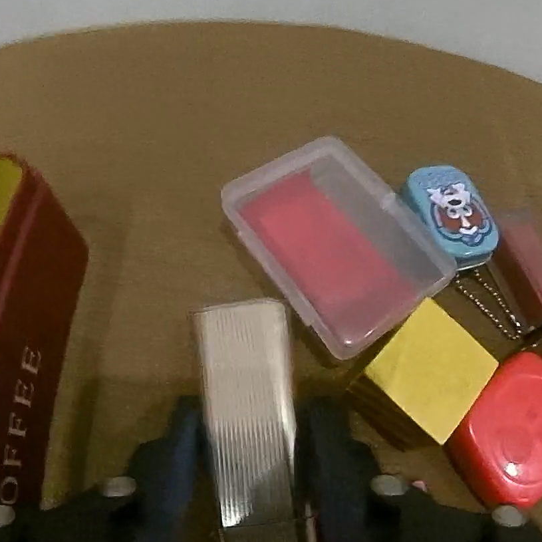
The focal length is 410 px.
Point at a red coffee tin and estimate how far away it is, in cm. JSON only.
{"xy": [18, 344], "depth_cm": 10.1}
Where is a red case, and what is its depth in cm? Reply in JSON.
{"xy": [515, 431], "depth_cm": 10.6}
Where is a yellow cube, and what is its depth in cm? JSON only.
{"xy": [430, 378], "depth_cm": 10.1}
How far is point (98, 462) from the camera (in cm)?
11.8
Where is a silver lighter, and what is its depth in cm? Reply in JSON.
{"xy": [249, 423], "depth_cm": 10.5}
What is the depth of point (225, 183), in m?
0.159
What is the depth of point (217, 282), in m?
0.142
